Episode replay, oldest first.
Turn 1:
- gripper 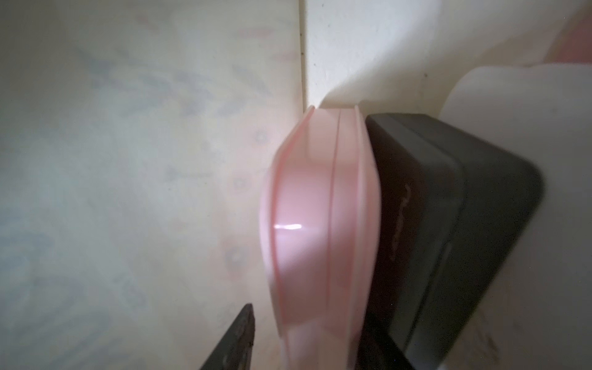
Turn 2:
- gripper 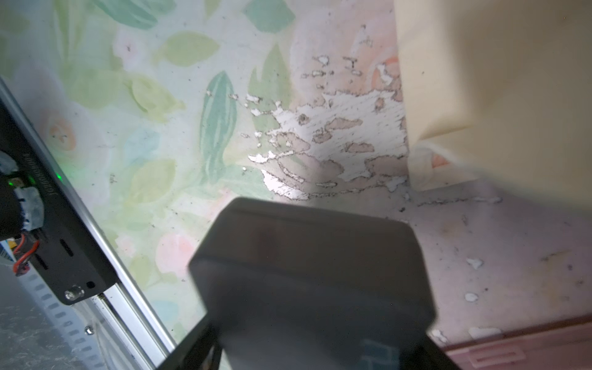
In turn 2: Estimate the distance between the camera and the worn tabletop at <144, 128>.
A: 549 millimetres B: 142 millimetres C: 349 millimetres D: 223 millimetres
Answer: B
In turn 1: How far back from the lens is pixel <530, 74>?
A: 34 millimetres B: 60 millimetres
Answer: B
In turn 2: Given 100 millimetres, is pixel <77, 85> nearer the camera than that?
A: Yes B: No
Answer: B
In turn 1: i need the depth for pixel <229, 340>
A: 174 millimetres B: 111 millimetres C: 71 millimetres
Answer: C
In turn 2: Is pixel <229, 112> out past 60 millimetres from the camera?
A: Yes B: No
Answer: A
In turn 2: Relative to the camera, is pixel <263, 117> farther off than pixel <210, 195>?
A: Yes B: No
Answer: B
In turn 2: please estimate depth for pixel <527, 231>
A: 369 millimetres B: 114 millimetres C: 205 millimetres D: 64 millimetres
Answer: B
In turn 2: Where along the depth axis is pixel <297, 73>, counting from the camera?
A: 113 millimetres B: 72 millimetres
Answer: A
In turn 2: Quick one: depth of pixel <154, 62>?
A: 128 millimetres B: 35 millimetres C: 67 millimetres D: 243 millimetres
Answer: A
